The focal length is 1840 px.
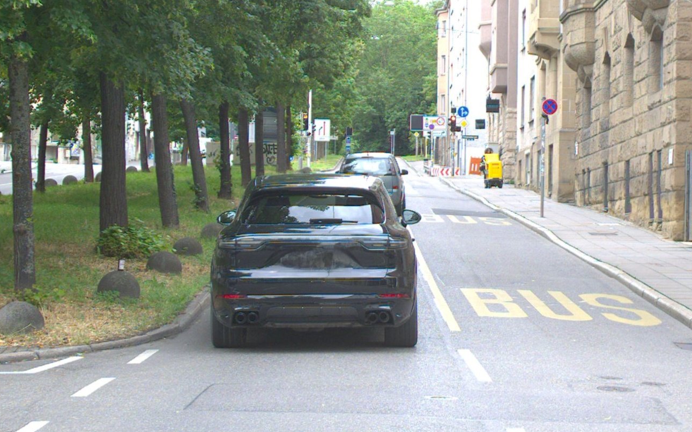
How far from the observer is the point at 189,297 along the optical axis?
21.5m

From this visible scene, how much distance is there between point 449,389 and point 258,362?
9.07ft

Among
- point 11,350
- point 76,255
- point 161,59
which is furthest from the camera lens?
point 76,255

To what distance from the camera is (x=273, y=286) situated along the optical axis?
16.4 metres

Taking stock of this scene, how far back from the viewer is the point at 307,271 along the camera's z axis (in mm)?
16387

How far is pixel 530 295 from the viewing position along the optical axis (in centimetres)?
2476

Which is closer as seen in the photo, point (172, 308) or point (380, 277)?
point (380, 277)

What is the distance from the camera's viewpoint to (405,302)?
54.4 ft

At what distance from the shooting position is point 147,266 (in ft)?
81.3

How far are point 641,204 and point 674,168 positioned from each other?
489 centimetres

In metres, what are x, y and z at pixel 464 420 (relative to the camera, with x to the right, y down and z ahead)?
(0.80, 1.38, 12.41)

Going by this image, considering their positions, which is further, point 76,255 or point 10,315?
point 76,255

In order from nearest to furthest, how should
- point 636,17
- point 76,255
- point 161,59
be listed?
point 161,59
point 76,255
point 636,17

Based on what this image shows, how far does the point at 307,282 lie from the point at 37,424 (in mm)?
4953

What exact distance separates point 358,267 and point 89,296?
211 inches

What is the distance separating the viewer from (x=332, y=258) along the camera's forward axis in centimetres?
1656

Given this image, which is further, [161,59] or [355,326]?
[161,59]

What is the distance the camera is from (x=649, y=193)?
42.5 metres

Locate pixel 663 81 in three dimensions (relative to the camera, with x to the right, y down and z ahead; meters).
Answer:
(7.09, -3.00, 40.87)

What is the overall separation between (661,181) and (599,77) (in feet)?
39.7

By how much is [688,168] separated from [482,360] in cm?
2143

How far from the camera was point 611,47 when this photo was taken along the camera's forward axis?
164 feet

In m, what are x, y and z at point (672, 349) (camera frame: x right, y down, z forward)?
(3.42, 1.40, 19.15)
